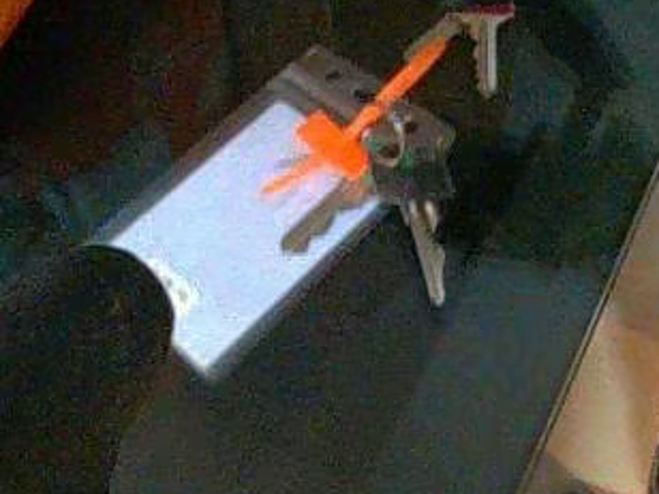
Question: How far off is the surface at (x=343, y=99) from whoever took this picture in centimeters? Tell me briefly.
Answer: Approximately 24.8cm.

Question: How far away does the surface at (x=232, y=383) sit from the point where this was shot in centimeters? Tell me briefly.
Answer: Roughly 21.2cm from the viewpoint.

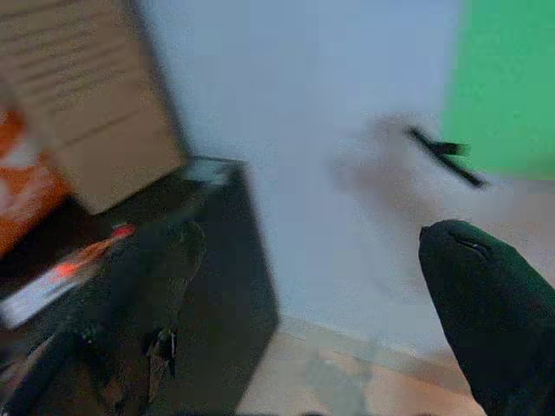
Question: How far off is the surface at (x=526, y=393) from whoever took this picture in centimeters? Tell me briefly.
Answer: Approximately 6.3cm.

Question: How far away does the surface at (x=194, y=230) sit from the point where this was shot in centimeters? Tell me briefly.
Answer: Roughly 9.6cm from the viewpoint.

